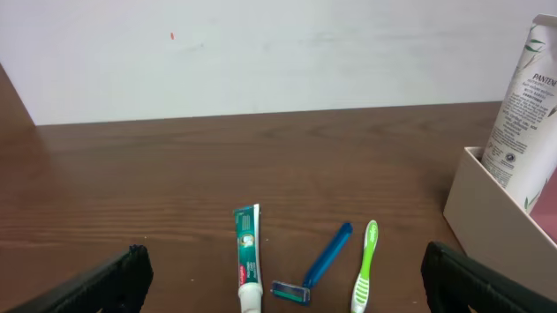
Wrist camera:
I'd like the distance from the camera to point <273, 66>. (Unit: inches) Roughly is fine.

22 inches, roughly.

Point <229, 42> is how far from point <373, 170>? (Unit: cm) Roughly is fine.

35 centimetres

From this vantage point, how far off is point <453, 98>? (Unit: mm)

Estimated at 599 millimetres.

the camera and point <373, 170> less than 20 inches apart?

yes

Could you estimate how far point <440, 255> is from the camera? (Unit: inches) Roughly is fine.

It's 3 inches away.

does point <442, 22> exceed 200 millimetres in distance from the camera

yes

